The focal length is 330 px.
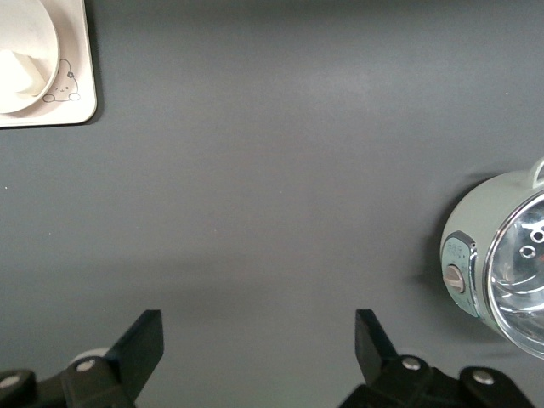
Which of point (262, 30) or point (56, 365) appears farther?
point (56, 365)

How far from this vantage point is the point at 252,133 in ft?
1.689

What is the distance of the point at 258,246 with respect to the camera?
1.782 feet

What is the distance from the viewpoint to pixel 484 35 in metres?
0.484

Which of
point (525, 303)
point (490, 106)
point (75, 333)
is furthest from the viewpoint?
point (75, 333)

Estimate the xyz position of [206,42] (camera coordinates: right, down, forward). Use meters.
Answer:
(-0.102, -0.248, 0.496)

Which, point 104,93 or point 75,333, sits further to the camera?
point 75,333

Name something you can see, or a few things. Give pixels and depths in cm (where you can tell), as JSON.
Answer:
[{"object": "tray", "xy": [75, 106], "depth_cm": 51.4}, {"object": "plate", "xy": [46, 60], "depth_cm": 50.5}, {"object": "glass lid", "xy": [509, 264]}]

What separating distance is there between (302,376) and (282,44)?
1.812ft

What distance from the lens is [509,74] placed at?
0.492m

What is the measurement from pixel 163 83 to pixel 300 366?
1.721 feet

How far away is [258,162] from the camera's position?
522 mm

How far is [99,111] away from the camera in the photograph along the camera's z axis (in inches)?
20.35

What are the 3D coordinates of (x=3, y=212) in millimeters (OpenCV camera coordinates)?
(-455, 13, 548)

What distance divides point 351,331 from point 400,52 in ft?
1.500

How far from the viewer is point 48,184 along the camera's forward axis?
21.17 inches

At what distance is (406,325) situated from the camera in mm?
559

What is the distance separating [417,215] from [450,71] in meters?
0.224
